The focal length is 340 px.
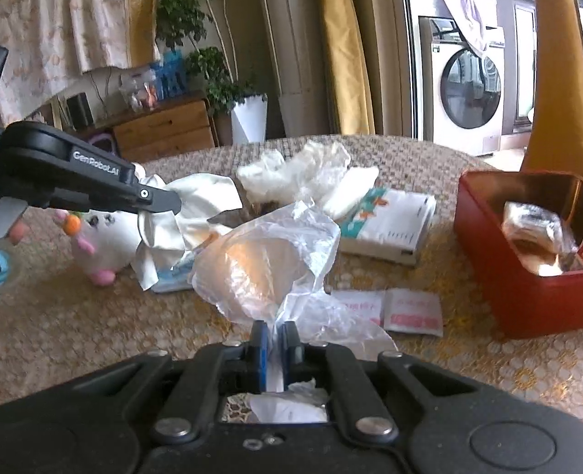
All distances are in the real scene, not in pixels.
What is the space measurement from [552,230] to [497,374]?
184mm

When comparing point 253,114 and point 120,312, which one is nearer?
point 120,312

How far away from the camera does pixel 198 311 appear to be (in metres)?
0.303

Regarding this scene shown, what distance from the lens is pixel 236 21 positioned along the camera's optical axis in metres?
1.551

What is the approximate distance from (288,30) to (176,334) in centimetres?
163.6

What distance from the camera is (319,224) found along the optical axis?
17.7 centimetres

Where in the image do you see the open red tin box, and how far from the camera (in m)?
(557, 257), 0.281 m

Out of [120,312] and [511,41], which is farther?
[511,41]

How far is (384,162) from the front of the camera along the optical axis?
540 mm

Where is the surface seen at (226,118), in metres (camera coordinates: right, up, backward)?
(-0.339, 0.622, -1.690)

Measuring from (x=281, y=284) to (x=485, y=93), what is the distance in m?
2.050

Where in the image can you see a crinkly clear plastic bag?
(269, 257)

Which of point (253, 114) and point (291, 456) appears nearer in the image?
point (291, 456)

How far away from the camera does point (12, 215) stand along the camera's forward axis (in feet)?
0.519

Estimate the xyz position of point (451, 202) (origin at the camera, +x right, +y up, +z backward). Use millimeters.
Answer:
(212, 47, -414)

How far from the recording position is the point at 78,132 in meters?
1.597

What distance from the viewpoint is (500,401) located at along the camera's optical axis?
57 millimetres

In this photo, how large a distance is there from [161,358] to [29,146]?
0.432 feet

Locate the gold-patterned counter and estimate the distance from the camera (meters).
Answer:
(511, 377), 0.201 meters

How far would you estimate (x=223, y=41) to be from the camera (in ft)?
5.218
